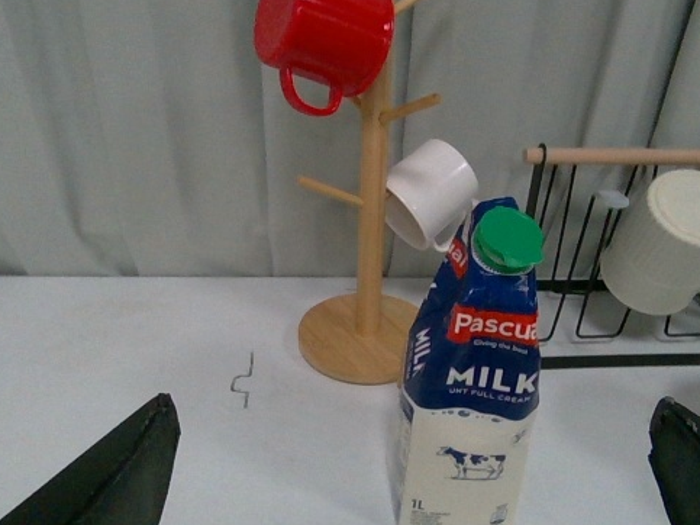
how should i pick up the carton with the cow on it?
grip it gently around the sides and keep it upright so you don't crush or spill it.
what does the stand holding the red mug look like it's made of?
light-coloured wood
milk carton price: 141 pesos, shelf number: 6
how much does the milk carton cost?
141 pesos
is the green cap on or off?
it's on
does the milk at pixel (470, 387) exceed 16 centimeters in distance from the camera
Yep
